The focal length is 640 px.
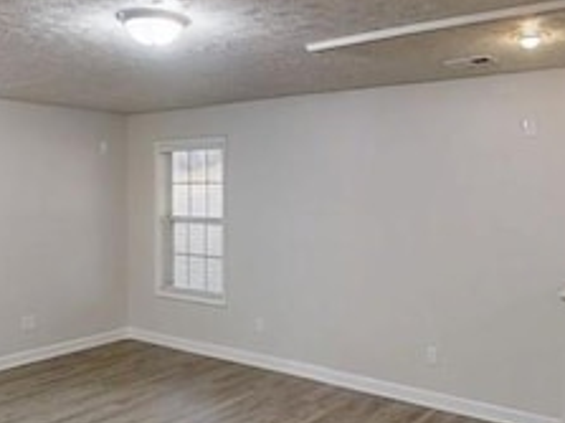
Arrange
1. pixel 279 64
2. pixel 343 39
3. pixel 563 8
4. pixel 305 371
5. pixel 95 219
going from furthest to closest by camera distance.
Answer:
pixel 95 219 → pixel 305 371 → pixel 279 64 → pixel 343 39 → pixel 563 8

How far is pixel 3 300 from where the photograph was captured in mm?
5716

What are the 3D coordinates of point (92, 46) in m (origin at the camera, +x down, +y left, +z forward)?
(-0.92, 1.05, 3.57)

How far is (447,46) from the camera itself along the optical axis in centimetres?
349

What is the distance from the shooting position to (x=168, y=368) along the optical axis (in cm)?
569

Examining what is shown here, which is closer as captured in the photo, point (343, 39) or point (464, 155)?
point (343, 39)

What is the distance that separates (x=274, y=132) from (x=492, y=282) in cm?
225

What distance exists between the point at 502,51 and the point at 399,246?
1751 mm

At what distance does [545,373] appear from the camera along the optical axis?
164 inches

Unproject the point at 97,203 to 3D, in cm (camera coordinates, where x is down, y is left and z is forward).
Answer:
(-9, 182, 646)

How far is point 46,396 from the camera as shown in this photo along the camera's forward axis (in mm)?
4969

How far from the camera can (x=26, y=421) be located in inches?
176

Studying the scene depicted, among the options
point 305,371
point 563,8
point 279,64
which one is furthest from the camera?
point 305,371

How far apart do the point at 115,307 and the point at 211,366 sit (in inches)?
56.9

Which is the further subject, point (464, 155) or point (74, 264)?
point (74, 264)

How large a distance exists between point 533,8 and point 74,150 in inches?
184

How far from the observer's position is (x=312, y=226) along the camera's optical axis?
5339mm

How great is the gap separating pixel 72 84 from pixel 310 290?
2486 mm

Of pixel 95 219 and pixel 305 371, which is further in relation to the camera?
pixel 95 219

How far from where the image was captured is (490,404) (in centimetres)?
441

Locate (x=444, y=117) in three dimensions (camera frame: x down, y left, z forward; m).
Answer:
(-0.69, -1.19, 4.57)

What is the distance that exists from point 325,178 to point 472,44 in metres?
2.04

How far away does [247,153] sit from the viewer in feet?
18.9
